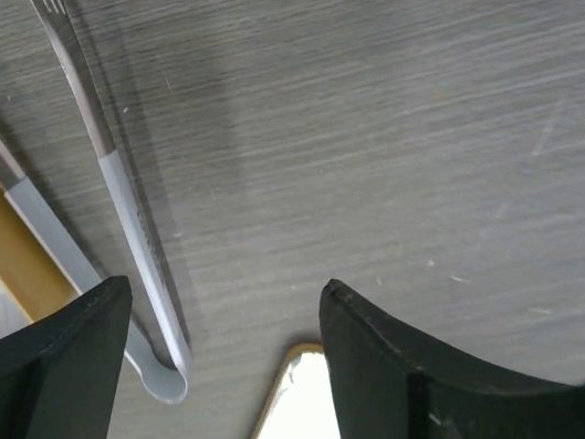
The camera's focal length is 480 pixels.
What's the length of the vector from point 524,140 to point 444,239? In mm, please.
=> Looks like 57 millimetres.
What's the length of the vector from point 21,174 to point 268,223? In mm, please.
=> Looks like 119 millimetres.
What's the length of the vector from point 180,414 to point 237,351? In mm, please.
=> Looks like 55 millimetres.
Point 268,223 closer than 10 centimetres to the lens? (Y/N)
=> N.
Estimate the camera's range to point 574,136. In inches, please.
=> I'd estimate 9.3 inches.
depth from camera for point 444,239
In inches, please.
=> Roughly 9.7 inches.
